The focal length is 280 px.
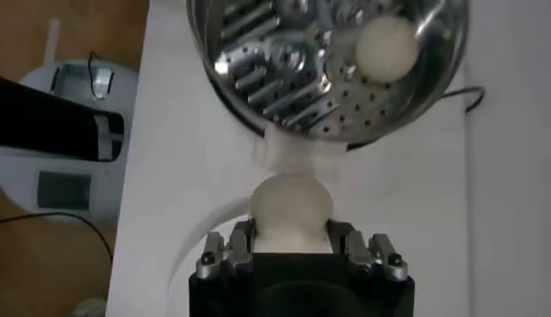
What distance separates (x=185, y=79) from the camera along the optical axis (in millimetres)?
487

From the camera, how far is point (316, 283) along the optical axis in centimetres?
13.8

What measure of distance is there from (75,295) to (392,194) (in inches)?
49.38

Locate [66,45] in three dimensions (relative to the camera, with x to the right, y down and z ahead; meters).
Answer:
(-0.920, -0.496, 1.212)

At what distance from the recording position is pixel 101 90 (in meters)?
0.99

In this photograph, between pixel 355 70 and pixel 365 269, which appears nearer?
pixel 365 269

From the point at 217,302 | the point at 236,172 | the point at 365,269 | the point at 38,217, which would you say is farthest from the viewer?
the point at 38,217

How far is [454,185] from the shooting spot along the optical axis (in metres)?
0.50

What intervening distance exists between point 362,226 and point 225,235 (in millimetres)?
228

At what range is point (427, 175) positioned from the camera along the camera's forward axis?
1.633 ft

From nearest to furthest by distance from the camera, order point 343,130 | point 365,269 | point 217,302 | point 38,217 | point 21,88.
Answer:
1. point 217,302
2. point 365,269
3. point 343,130
4. point 21,88
5. point 38,217

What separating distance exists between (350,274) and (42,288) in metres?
1.41

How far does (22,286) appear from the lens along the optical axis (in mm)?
1088

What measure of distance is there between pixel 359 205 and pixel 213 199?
0.25 metres

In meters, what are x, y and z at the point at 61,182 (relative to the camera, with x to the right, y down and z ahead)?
(-0.718, 0.074, 0.923)

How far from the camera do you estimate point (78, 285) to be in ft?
3.60

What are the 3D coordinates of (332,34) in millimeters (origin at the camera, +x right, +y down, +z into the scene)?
(69, -159, 359)

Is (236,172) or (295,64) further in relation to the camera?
(236,172)

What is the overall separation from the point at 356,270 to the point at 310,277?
0.03 metres

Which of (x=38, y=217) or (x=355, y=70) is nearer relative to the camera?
(x=355, y=70)

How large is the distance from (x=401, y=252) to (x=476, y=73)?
14.36 inches

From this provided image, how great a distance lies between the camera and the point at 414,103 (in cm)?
32.6

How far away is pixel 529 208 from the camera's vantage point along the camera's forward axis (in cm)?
50.1
